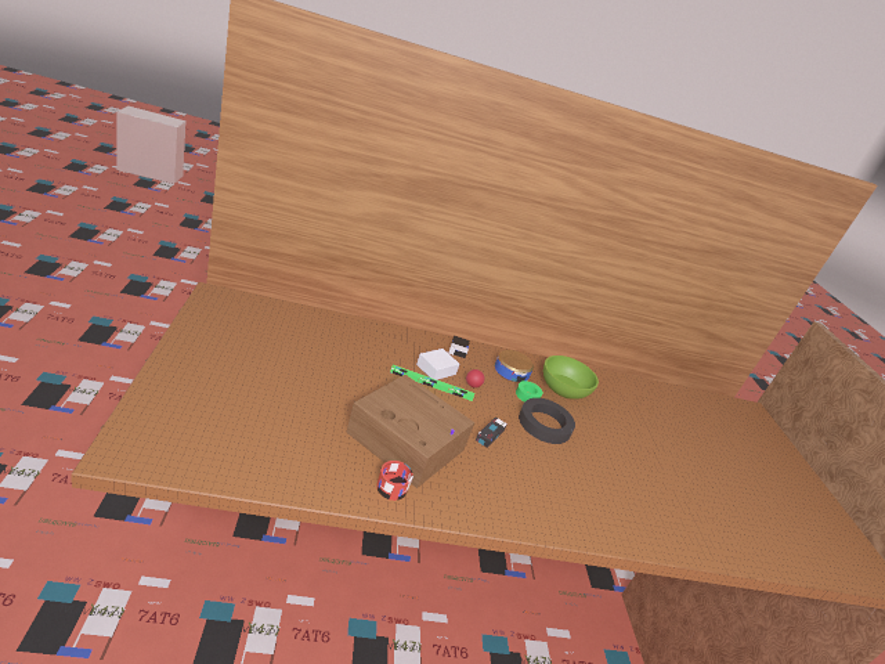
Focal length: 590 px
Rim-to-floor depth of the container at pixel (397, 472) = 3 cm
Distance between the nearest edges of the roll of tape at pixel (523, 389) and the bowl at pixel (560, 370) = 3 cm
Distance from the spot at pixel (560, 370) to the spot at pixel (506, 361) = 16 cm
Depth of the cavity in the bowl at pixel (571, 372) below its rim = 4 cm
